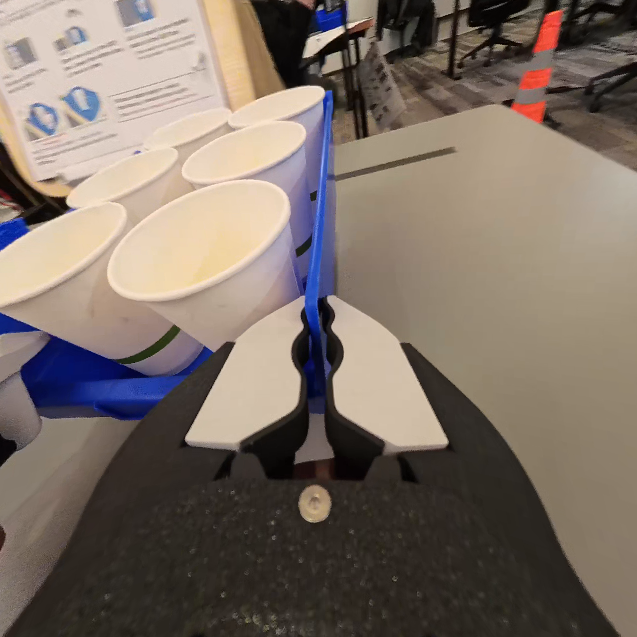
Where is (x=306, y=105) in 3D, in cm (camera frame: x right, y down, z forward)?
(-1.0, -17.5, 21.9)

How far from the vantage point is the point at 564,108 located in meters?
2.040

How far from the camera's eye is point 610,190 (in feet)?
0.947

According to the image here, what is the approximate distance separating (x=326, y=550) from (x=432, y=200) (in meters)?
0.399

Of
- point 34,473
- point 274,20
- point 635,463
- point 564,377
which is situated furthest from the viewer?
point 274,20

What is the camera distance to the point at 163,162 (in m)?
0.196

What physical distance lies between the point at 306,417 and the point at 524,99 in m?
1.826

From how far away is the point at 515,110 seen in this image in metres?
1.274

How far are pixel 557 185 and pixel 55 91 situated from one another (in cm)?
61.5

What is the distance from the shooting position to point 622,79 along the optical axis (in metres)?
1.841

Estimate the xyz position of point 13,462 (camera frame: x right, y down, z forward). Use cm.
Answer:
(-27.3, 12.9, 23.9)

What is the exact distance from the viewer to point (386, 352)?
0.090 meters

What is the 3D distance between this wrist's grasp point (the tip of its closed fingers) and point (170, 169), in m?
0.151

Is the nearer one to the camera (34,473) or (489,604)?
(489,604)

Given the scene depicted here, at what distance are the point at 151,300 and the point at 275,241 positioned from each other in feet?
0.184

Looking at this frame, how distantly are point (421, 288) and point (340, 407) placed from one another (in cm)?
22.0

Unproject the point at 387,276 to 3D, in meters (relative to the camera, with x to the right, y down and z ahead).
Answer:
(0.073, -0.045, 0.284)

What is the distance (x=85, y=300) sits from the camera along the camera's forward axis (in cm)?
14.2

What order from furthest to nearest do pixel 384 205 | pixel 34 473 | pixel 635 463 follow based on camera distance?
1. pixel 384 205
2. pixel 34 473
3. pixel 635 463

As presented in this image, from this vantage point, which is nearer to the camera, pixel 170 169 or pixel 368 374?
pixel 368 374

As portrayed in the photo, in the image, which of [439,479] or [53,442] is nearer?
[439,479]

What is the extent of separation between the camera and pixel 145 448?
0.062 metres

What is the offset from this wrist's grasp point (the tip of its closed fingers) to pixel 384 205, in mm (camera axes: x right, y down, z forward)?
(94, -151, 234)

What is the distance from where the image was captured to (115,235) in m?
0.145

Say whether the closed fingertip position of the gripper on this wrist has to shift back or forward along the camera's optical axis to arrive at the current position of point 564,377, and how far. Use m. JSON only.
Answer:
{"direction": "forward", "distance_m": 0.038}

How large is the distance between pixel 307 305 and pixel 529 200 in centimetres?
34.5

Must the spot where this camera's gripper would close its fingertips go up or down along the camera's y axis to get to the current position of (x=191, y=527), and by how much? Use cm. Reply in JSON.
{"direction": "down", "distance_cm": 4.6}
